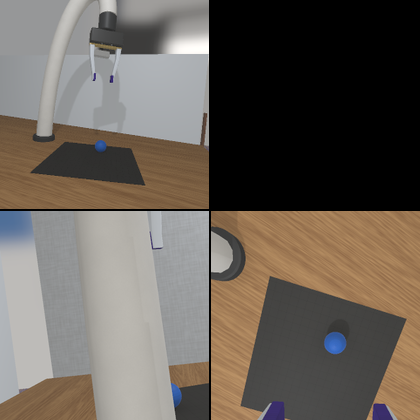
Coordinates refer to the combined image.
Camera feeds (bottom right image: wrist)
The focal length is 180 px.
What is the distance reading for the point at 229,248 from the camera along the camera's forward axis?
341 mm

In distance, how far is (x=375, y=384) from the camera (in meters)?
0.37

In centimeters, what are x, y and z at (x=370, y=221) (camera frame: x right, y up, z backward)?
(10.1, 16.5, -34.6)

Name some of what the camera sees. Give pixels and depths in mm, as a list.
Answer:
- ball (334, 342): 327 mm

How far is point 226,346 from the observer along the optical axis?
0.39 m

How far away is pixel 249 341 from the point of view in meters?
0.39

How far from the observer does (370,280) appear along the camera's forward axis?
0.35 metres

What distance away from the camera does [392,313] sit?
355mm

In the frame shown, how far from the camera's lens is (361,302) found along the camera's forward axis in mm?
359

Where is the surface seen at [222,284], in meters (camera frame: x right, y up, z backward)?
(-0.178, 0.056, -0.379)

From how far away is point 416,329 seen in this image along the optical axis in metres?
0.35
